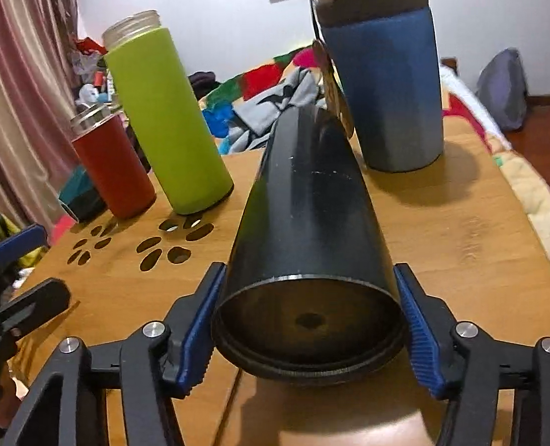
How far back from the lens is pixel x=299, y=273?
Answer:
approximately 7.6 centimeters
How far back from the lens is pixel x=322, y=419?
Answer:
approximately 10.8 centimeters
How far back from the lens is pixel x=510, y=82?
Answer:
approximately 113.8 centimeters
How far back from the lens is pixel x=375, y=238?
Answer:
approximately 10.0 centimeters
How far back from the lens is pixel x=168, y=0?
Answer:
approximately 153.6 centimeters
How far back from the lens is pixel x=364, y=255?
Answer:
approximately 8.7 centimeters
